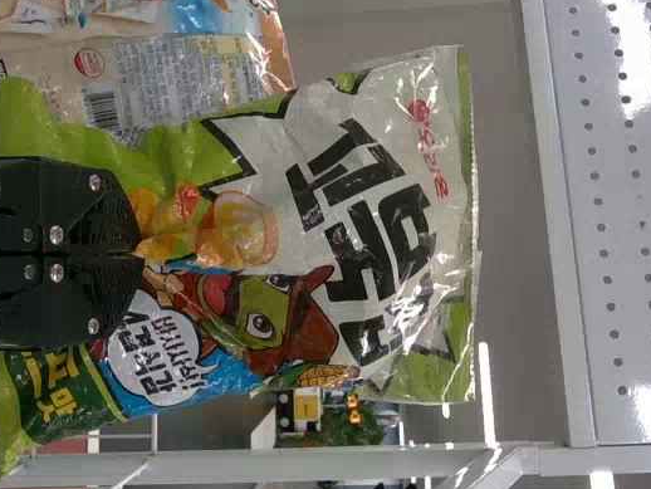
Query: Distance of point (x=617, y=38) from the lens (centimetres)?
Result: 32 centimeters
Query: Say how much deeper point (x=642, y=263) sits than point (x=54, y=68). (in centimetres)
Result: 5 centimeters
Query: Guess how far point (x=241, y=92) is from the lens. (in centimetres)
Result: 28 centimeters
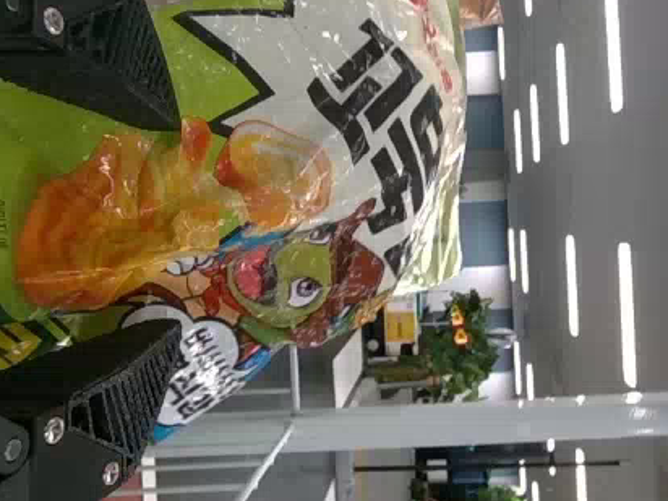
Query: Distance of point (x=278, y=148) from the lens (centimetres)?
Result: 18 centimeters
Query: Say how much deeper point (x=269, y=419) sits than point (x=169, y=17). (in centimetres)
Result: 12 centimeters
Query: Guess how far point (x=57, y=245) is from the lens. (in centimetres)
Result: 17 centimeters
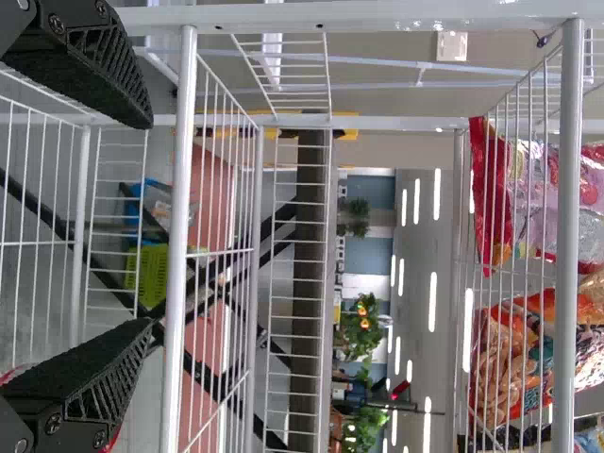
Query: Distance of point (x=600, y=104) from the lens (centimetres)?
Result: 143 centimeters
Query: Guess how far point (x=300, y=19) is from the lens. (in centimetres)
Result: 27 centimeters
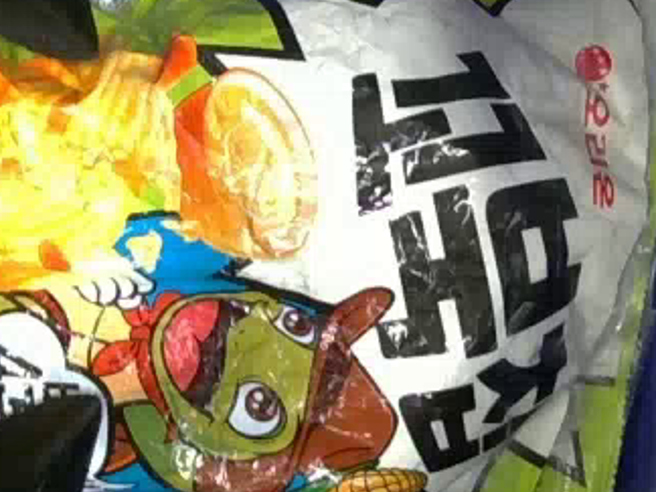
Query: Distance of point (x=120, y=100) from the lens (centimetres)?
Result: 18 centimeters
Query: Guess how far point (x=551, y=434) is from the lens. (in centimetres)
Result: 23 centimeters
